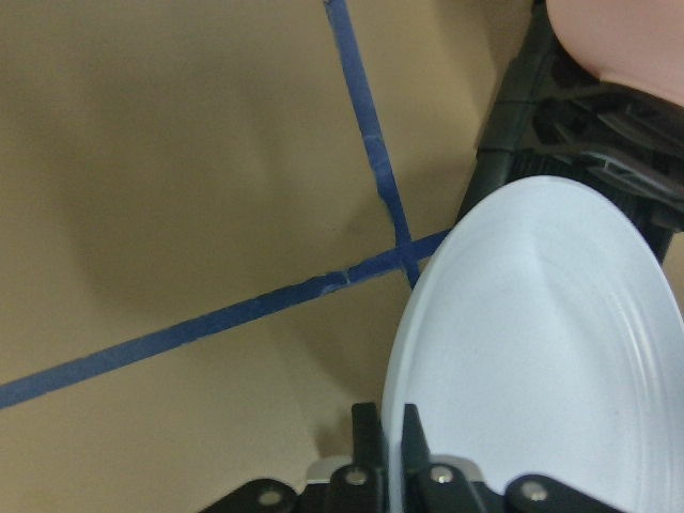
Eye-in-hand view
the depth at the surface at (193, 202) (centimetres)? 21.2
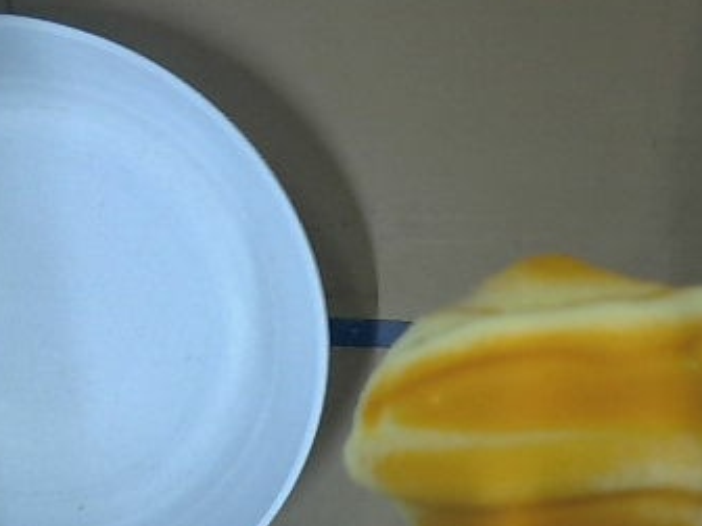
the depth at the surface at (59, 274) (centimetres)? 34.1
